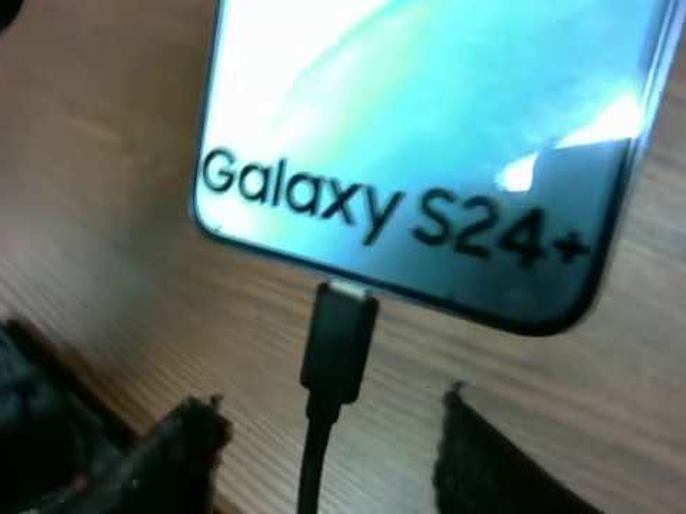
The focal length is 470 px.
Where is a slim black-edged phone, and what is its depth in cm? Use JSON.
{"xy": [425, 116], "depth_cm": 7.2}
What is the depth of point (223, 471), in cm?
33.5
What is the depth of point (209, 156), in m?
0.091
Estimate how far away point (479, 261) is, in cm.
7.0
